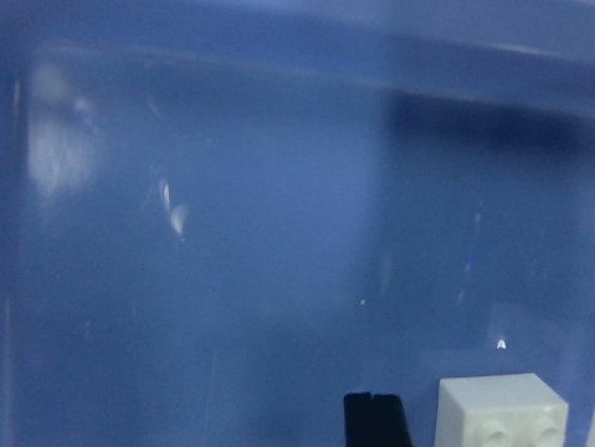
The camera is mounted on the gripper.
I want to know how far pixel (20, 91) is from the camera. (in millimeters) Answer: 140 millimeters
Say whether pixel (399, 292) sits closer to the lens than pixel (19, 27) does. (Y/N) Answer: N
Figure out whether pixel (87, 442) or pixel (78, 51) is nearer the camera. Answer: Pixel (78, 51)
What's the camera depth reading for pixel (339, 307)? (in millimeters) Answer: 165 millimeters
Pixel (422, 138) and pixel (399, 292): distance? (in millimeters) Answer: 45 millimeters
